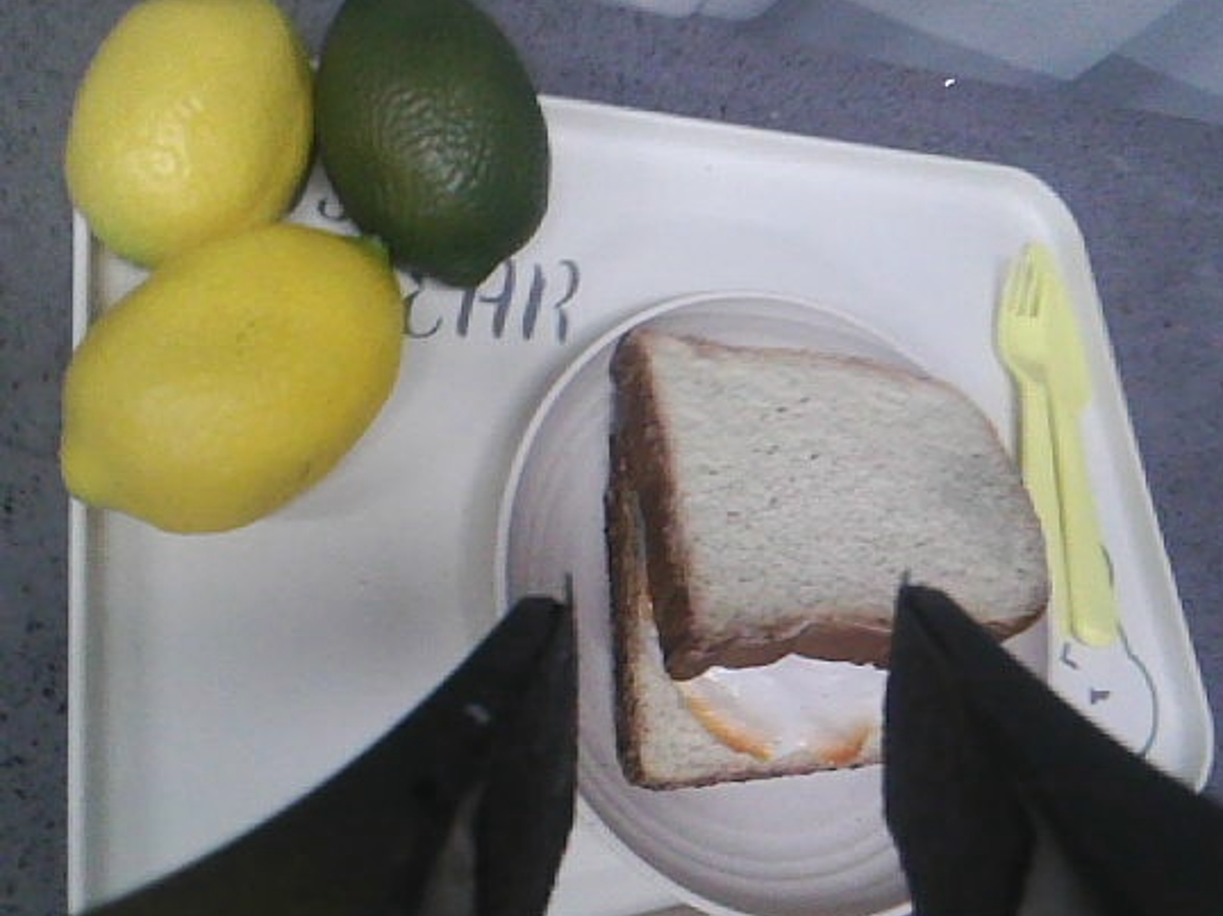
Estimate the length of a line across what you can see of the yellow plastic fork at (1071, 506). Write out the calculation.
True span ~ 16.3 cm
Edge pixels: (1022, 255), (1098, 643)
Span in the image = sqrt((1098 - 1022)**2 + (643 - 255)**2) = 395 px
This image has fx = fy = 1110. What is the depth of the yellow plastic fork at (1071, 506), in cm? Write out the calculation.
Depth = focal length * true span / span in the image = 1110 * 16.3 / 395 = 45.8 cm
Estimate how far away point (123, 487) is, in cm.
25.5
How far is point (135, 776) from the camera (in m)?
0.27
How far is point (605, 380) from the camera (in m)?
0.36
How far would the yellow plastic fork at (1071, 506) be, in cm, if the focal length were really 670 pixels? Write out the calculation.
Depth = focal length * true span / span in the image = 670 * 16.3 / 395 = 27.6 cm
